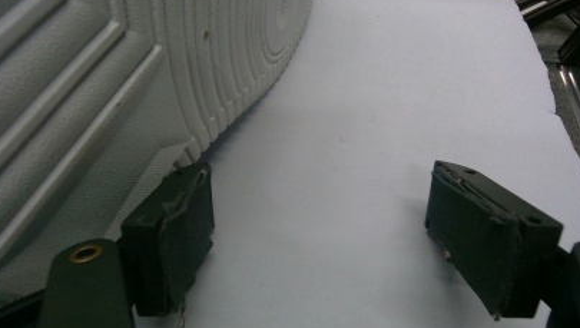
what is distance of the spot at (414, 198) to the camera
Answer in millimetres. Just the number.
110
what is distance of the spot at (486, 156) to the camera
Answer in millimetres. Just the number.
119
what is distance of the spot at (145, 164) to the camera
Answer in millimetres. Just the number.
73
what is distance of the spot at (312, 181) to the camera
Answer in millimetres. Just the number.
115
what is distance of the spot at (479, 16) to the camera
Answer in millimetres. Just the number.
169
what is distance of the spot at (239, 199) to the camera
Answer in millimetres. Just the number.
112
